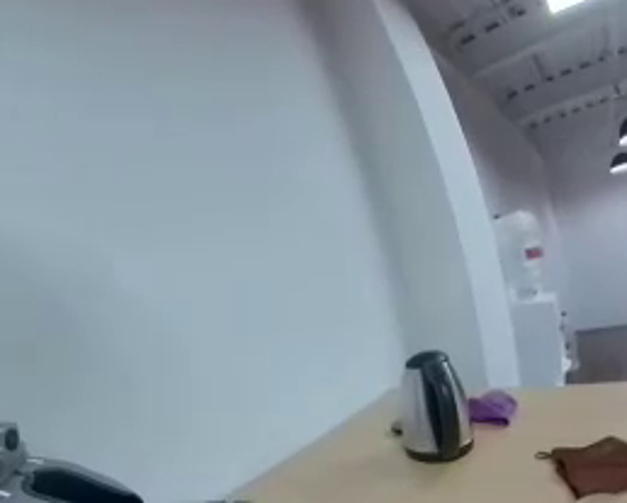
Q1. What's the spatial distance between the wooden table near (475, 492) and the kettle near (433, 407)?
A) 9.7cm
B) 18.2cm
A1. B) 18.2cm

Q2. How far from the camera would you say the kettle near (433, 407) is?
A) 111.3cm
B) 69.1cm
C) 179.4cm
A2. B) 69.1cm

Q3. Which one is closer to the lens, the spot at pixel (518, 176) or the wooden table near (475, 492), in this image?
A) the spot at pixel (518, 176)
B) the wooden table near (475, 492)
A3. B) the wooden table near (475, 492)

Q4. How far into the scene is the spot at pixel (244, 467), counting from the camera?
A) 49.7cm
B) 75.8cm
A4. B) 75.8cm

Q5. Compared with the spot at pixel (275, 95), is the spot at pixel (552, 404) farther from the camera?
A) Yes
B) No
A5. B) No

